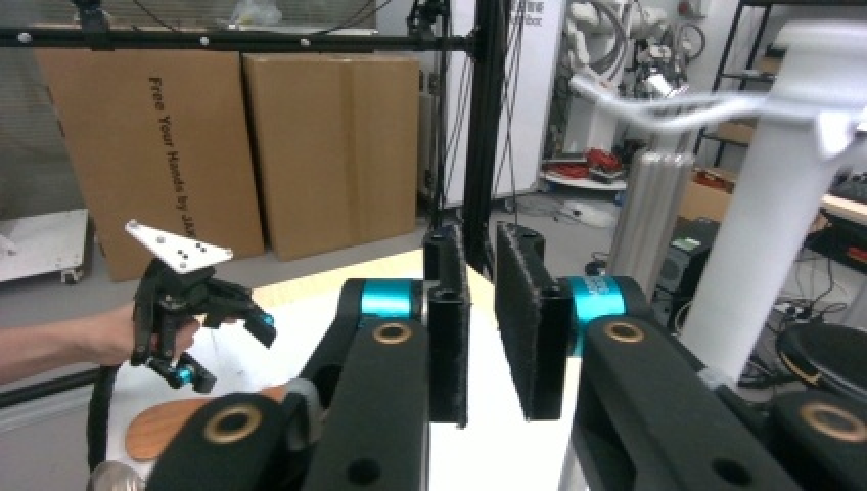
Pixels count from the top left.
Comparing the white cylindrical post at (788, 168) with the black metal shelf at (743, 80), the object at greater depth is the black metal shelf.
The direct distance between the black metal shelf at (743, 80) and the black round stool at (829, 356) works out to 102 inches.
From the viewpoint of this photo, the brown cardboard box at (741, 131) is 111 inches away.
